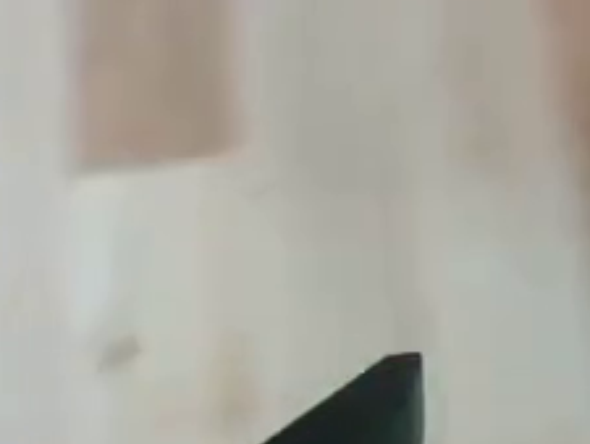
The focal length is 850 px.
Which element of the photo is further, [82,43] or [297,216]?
[82,43]

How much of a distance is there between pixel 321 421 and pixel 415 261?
0.135 metres

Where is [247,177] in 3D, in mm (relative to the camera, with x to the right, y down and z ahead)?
(-11, -12, 235)

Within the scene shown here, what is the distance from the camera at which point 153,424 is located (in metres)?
0.223

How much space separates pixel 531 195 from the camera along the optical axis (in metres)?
0.213

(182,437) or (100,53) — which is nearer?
(182,437)

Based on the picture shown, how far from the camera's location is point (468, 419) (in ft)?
0.663

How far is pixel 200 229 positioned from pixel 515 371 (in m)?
0.090

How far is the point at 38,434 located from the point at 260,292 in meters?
0.065

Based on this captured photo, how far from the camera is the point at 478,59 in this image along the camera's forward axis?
0.747 feet

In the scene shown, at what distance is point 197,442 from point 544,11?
0.145 meters

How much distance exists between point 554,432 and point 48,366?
5.08 inches

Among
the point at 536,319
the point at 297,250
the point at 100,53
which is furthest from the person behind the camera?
the point at 100,53

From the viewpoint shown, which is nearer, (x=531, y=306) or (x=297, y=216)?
(x=531, y=306)

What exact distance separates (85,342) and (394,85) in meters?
0.104

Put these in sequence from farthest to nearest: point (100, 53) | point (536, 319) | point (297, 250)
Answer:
point (100, 53), point (297, 250), point (536, 319)

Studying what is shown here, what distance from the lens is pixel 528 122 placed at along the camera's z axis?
8.62 inches

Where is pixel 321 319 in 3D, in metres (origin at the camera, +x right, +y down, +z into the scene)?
(0.007, 0.025, 0.219)

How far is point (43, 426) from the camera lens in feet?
0.757

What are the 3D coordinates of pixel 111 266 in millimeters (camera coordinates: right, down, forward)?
(-46, 12, 238)

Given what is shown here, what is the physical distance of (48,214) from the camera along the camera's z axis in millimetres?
247

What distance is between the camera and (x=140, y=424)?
224 millimetres

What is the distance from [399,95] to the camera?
0.231 metres
